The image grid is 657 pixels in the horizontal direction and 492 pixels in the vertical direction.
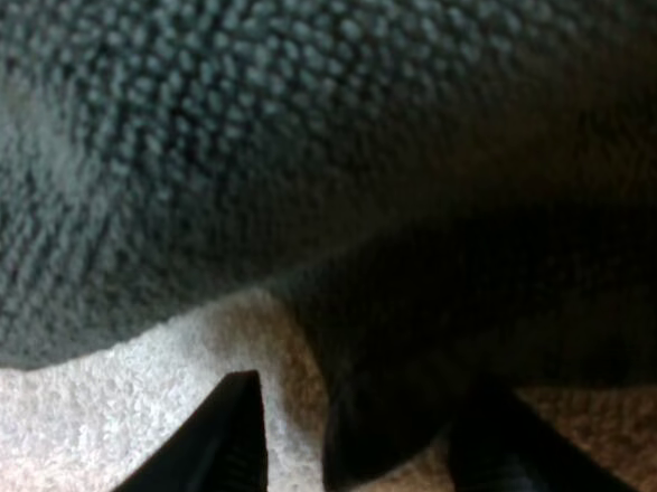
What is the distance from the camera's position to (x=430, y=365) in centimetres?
13.2

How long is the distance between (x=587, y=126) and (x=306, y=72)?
0.046 metres

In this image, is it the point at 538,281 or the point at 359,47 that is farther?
the point at 538,281

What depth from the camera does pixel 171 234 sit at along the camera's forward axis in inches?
4.41

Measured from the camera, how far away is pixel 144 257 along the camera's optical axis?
0.114m

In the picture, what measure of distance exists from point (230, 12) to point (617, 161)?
0.221 ft

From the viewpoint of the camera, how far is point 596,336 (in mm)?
124

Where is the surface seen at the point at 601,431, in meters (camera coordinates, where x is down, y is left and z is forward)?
(0.035, -0.052, 0.129)

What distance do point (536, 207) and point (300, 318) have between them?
0.051 meters

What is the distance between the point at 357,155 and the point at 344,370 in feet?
0.165

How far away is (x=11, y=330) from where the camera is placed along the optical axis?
129 millimetres

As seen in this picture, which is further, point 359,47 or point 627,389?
point 627,389

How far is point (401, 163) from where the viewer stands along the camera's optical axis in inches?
4.33

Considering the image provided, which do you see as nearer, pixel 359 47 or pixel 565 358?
pixel 359 47

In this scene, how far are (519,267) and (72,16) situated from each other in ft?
0.281

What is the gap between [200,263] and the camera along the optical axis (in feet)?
0.380

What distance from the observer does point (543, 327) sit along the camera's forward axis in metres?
0.125

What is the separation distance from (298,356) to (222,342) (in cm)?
1.9

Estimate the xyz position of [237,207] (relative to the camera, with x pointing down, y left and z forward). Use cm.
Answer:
(-0.6, 1.5, 11.1)

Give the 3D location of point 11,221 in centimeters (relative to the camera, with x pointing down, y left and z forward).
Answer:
(-0.4, 5.6, 12.3)

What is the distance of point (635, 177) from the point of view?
0.380ft
